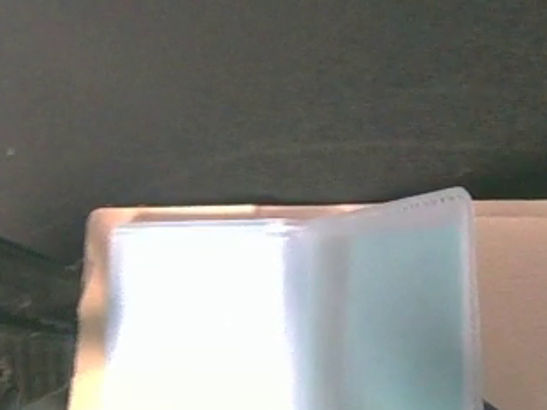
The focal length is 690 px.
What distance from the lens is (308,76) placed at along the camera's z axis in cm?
15.1

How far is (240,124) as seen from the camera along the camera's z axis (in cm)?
16.1

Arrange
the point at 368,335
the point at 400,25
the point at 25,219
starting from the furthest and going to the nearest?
the point at 25,219 > the point at 400,25 > the point at 368,335

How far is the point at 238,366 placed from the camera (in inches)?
5.64

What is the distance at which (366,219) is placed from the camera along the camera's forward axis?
12.7cm

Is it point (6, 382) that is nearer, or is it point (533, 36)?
point (533, 36)

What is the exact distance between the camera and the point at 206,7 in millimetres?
171

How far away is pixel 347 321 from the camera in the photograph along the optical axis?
0.125 meters

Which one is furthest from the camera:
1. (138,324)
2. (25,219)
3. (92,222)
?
(25,219)

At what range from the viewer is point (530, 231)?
118 mm

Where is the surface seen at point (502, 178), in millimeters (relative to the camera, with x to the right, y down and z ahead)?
(40, -5, 125)

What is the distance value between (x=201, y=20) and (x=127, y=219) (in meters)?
0.054

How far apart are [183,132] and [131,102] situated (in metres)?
0.022

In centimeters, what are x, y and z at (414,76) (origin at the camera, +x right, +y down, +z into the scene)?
(2.7, -2.5, 13.7)

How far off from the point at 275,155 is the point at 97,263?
5.7 centimetres

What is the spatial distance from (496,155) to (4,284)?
0.400ft

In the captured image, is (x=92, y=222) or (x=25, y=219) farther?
(x=25, y=219)

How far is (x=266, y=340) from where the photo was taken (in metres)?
0.141

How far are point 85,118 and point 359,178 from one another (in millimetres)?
91

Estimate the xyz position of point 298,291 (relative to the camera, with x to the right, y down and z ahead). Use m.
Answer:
(0.005, 0.017, 0.137)

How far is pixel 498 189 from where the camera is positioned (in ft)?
0.409

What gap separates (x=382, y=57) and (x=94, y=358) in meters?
0.099

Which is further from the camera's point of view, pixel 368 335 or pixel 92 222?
pixel 92 222
